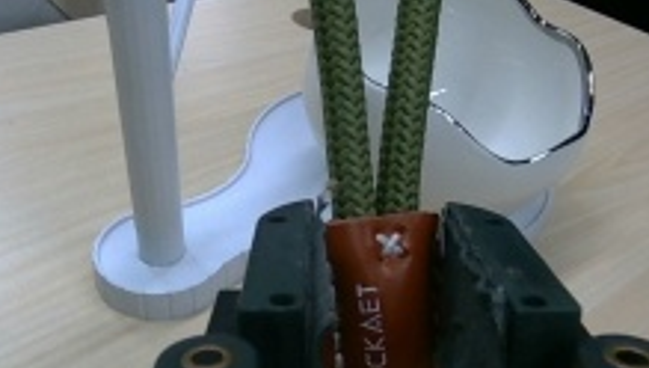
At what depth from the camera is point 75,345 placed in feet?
0.83

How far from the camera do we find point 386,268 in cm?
9.0

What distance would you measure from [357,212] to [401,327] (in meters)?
0.02

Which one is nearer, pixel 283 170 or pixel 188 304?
pixel 188 304

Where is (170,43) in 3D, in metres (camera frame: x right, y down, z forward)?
(-0.053, -0.048, 0.223)

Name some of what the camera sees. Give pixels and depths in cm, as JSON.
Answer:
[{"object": "keychain", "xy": [380, 224], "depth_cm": 9.1}]

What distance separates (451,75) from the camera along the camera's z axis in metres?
0.35

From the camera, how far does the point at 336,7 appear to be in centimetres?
9.8

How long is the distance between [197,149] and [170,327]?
13.4cm

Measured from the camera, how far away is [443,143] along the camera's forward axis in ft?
0.82

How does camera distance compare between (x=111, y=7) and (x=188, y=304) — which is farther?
(x=188, y=304)

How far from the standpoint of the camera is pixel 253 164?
0.34 metres

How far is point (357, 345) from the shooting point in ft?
0.30

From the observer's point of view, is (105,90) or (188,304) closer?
(188,304)

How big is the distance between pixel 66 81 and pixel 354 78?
0.37 meters

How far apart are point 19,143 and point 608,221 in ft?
1.10

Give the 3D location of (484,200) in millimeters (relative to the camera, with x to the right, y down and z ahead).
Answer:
(68, 7, 272)

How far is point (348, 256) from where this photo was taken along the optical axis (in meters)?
0.09
